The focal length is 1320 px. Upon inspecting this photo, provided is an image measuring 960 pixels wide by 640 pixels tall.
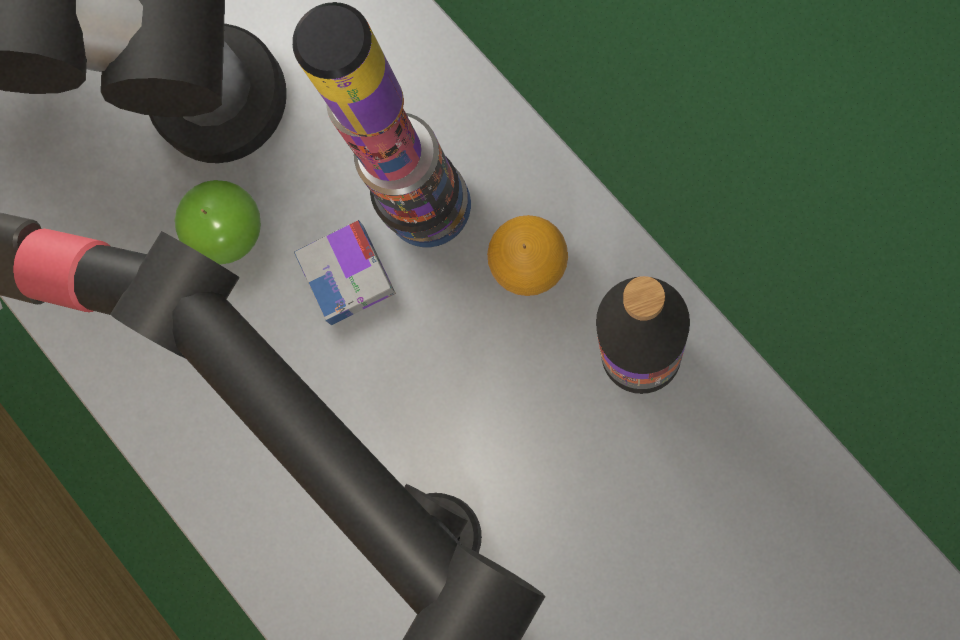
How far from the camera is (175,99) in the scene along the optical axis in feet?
3.855

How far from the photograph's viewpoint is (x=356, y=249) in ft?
4.183

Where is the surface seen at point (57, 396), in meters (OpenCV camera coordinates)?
(-0.716, 0.130, 2.234)

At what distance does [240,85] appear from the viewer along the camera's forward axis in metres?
1.280

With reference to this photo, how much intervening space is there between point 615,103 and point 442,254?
99.8 cm

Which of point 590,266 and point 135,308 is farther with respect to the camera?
point 590,266

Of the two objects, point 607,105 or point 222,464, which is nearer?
point 222,464

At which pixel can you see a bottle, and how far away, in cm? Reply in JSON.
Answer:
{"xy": [642, 333], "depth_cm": 102.1}

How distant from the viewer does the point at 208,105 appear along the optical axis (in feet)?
3.909

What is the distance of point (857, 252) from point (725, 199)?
227 millimetres

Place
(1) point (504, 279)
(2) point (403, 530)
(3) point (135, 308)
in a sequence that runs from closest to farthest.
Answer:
(2) point (403, 530), (3) point (135, 308), (1) point (504, 279)

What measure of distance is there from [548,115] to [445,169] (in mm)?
1081

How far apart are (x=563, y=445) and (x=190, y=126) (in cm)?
48.4

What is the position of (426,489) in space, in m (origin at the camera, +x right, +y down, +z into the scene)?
(-0.051, 0.162, 1.256)

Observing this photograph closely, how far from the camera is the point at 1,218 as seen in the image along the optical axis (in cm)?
94.9

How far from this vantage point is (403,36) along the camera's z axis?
1335mm

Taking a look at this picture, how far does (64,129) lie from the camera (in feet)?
4.462

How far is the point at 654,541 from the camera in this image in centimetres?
122.4
